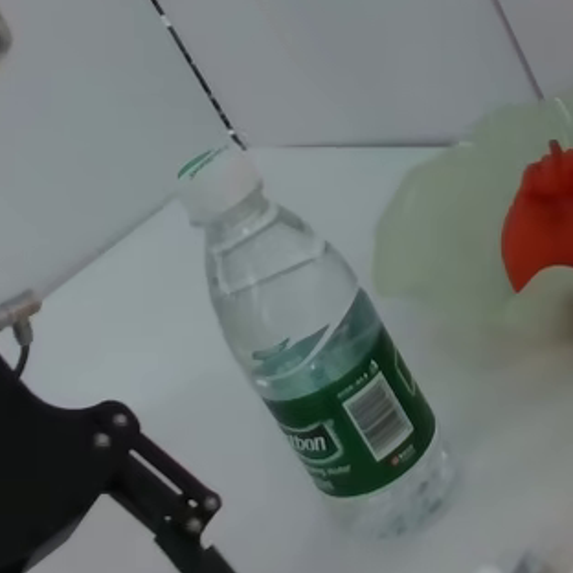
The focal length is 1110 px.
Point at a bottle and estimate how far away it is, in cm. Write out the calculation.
Position in the image: (305, 333)
Edge pixels: (195, 158), (424, 522)
Span in the image = sqrt((424 - 195)^2 + (522 - 158)^2) = 430 px
Physical span: about 18.2 cm
Distance = focal length * physical span / span in the image = 1110 * 18.2 / 430 = 47.0 cm
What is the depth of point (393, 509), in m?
0.463
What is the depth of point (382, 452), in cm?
45.3
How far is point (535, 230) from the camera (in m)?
0.525
